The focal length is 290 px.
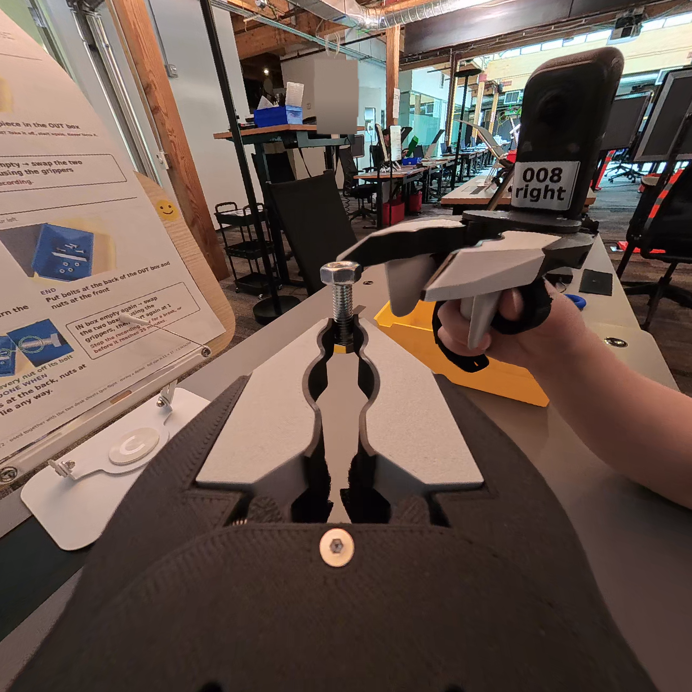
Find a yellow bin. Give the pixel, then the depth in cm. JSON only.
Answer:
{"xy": [497, 376], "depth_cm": 44.0}

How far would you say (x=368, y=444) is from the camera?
2.85 inches

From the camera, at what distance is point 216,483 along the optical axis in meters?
0.06

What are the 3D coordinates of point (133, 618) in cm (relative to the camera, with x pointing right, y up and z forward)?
(-3.1, -4.0, 4.3)

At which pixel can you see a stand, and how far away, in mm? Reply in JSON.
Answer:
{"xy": [121, 461], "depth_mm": 388}

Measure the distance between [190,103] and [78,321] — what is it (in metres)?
5.55

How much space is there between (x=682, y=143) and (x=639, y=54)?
19.262ft

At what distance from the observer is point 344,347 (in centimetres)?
14.4

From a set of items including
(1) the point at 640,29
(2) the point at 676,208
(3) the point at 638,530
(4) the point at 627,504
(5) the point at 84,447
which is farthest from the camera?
(1) the point at 640,29

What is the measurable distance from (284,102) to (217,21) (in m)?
4.08

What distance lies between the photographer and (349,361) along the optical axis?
566 mm

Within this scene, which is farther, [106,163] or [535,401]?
[535,401]

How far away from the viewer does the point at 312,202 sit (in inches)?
41.88

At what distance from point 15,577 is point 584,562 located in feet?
1.60

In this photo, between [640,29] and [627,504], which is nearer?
[627,504]

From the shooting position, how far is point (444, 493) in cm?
6.3

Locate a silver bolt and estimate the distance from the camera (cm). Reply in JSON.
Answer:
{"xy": [341, 303], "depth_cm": 13.5}

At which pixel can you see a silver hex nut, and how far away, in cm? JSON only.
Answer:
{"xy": [340, 272], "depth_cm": 12.7}

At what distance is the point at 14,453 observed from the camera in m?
0.24

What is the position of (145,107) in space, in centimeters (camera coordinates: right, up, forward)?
(-155.7, 185.0, 225.0)

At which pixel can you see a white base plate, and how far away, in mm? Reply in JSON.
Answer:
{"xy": [93, 487], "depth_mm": 368}

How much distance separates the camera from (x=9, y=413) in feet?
0.80
